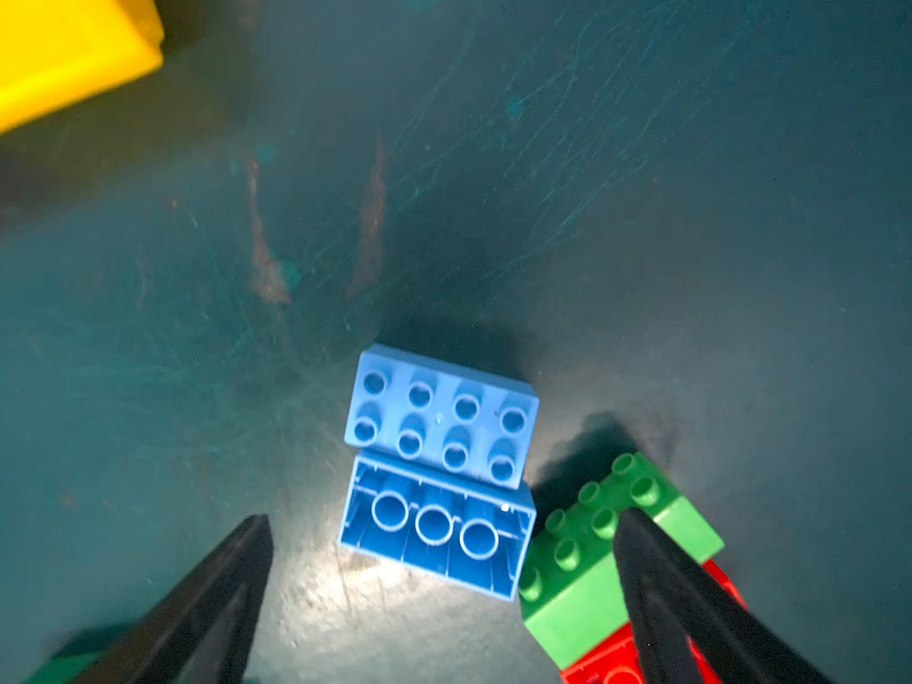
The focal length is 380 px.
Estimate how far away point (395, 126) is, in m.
0.147
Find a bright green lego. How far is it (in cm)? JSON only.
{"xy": [569, 585], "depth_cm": 12.4}
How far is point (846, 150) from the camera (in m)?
0.134
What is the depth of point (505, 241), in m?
0.147
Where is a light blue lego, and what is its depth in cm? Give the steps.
Position in the image: (440, 414)
Opposite edges: (353, 392), (530, 439)
Span in the image = √((530 - 353)² + (439 - 392)²) = 183 px
Actual span ≈ 6.3 cm
Depth = focal length × actual span / span in the image = 380 × 6.3 / 183 = 13.1 cm
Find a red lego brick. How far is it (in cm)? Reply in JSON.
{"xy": [622, 661], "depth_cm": 12.9}
